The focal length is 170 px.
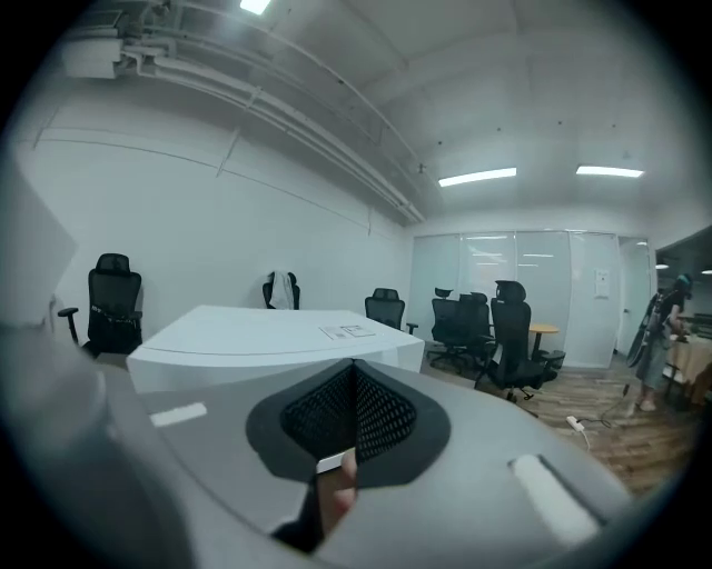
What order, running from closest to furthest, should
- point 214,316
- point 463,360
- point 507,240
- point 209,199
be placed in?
point 214,316 → point 209,199 → point 463,360 → point 507,240

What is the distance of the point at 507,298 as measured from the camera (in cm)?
102.5

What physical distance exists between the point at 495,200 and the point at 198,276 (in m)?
4.938

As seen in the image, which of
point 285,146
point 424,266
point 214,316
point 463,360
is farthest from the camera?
point 424,266

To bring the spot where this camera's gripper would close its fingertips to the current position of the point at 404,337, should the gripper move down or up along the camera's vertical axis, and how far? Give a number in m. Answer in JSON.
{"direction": "down", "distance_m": 0.062}

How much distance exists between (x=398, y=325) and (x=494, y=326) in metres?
1.105

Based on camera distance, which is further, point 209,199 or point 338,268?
point 338,268

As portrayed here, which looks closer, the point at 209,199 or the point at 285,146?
the point at 209,199

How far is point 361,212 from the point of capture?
9.702ft

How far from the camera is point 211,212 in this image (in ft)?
4.445

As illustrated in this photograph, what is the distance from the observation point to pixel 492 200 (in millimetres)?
2755

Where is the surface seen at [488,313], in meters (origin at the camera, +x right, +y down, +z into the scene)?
(1.968, 0.507, 2.084)

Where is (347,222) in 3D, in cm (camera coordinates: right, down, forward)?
(-13.2, -95.3, 273.3)

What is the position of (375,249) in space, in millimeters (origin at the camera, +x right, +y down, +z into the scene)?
(391, -594, 3257)

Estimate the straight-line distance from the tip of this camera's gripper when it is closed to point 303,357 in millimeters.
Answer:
121

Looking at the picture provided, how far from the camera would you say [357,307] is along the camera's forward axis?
115.33 inches

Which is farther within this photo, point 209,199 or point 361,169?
point 361,169

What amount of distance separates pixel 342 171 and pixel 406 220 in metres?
2.192

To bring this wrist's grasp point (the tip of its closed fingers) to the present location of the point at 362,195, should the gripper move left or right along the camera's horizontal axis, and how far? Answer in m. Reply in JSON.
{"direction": "right", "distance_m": 0.131}

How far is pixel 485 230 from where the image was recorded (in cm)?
286.4

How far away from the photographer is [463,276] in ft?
10.290

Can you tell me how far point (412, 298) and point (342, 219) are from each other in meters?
2.444

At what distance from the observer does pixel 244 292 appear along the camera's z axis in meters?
1.659

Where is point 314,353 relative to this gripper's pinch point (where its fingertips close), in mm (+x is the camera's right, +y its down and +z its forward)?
(-49, 47, 107)

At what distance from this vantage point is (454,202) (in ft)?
10.943

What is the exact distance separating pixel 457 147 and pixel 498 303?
116.15 inches

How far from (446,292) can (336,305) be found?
1.980 meters
